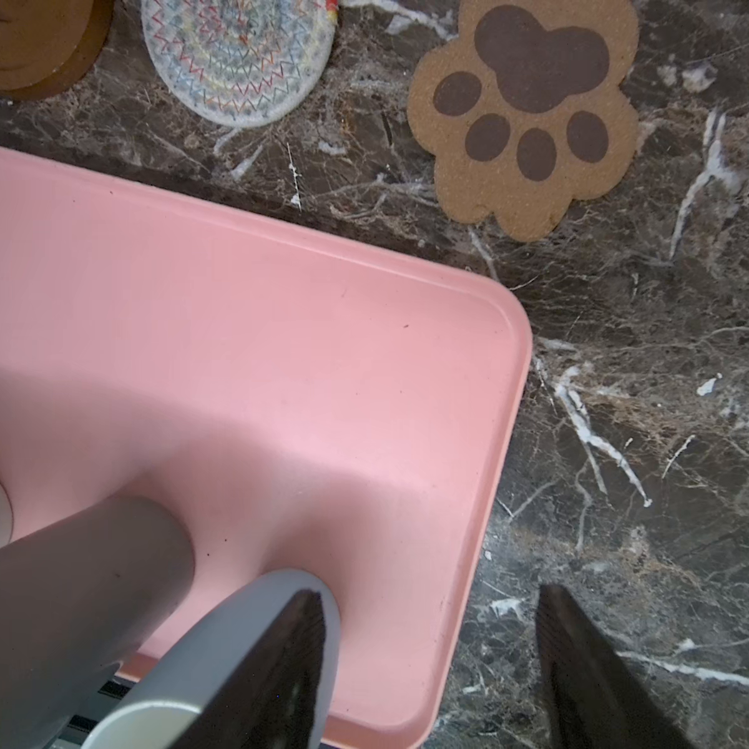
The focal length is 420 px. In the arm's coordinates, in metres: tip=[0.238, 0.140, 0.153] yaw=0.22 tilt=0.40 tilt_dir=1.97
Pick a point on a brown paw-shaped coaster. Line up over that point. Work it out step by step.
Brown paw-shaped coaster: at (520, 113)
Spot straight below the gripper: (451, 449)
Error right in the picture: about 0.034 m
Error up in the picture: about 0.166 m
Picture right, in the arm's axes = (cos(yaw), sin(yaw)) = (cos(0.22), sin(0.22)) = (0.976, 0.218)
Picture up, in the arm's axes = (-sin(yaw), cos(yaw)) = (-0.218, 0.976)
Move = error right * picture right + error up * picture up = 0.034 * (0.976, 0.218) + 0.166 * (-0.218, 0.976) = (-0.003, 0.169) m
New position = tip + move = (0.238, 0.140) + (-0.003, 0.169) = (0.235, 0.309) m
Distance to move = sqrt((-0.003)^2 + 0.169^2) = 0.169 m
Lined up already (within 0.02 m)? 0.169 >= 0.02, so no
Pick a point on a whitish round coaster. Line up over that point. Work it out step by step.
Whitish round coaster: at (238, 55)
Spot straight below the gripper: (451, 449)
Error right in the picture: about -0.114 m
Error up in the picture: about 0.197 m
Picture right, in the arm's axes = (cos(yaw), sin(yaw)) = (cos(0.22), sin(0.22)) = (0.976, 0.218)
Picture up, in the arm's axes = (-sin(yaw), cos(yaw)) = (-0.218, 0.976)
Move = error right * picture right + error up * picture up = -0.114 * (0.976, 0.218) + 0.197 * (-0.218, 0.976) = (-0.154, 0.167) m
New position = tip + move = (0.238, 0.140) + (-0.154, 0.167) = (0.084, 0.307) m
Distance to move = sqrt((-0.154)^2 + 0.167^2) = 0.227 m
Lined up already (within 0.02 m)? 0.227 >= 0.02, so no
